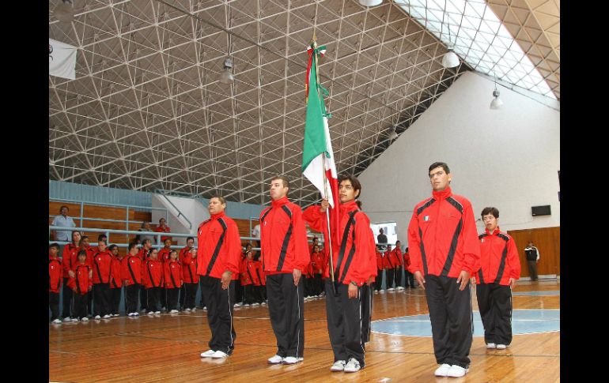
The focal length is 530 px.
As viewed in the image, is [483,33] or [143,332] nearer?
[143,332]

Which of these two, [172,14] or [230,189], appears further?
[230,189]

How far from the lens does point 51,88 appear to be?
62.1 feet

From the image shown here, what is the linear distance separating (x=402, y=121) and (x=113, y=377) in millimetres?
25672

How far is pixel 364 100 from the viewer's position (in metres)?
26.3

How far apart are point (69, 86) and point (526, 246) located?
19731mm

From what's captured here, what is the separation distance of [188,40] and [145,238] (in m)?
8.58

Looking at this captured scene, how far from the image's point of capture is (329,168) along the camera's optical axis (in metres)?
4.94

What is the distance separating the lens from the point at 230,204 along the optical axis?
88.1 ft

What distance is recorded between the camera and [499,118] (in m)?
24.7

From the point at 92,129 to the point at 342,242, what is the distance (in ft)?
63.2

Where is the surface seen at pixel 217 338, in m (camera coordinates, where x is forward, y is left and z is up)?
(5.35, 0.88, -1.48)

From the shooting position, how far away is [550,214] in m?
23.0

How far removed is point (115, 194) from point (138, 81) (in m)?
5.33

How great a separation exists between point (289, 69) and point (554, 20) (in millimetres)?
10385

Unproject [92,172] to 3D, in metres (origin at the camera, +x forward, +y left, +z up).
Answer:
(22.95, 9.14, 0.82)

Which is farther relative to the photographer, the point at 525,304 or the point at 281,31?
the point at 281,31

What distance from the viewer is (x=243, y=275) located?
14570 mm

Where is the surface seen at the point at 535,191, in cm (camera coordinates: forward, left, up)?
(2347, -1018, 0)

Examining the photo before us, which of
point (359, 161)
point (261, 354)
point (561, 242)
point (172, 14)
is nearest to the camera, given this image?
point (561, 242)

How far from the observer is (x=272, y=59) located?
21656 mm

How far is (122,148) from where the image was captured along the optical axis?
22.8m

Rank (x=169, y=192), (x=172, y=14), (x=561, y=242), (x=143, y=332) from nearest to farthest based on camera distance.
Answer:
(x=561, y=242)
(x=143, y=332)
(x=172, y=14)
(x=169, y=192)
